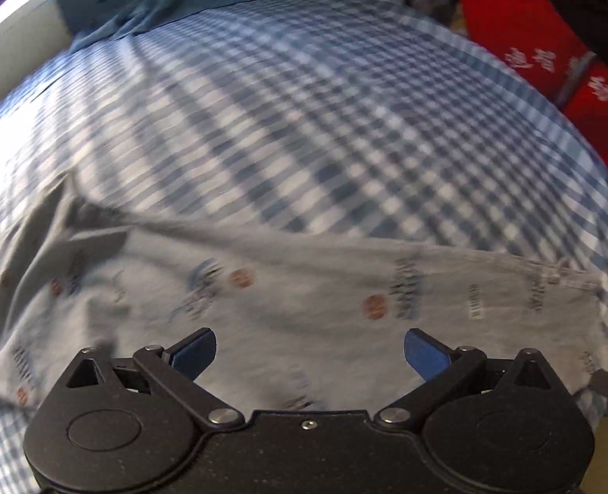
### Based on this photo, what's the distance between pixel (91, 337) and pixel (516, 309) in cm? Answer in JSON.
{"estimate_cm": 35.7}

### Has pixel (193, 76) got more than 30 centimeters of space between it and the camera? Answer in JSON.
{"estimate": true}

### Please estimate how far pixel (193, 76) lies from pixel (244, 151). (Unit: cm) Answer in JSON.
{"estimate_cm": 20.1}

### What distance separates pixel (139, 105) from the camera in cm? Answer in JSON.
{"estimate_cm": 32.8}

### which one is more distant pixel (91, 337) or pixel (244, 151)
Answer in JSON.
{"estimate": "pixel (244, 151)"}

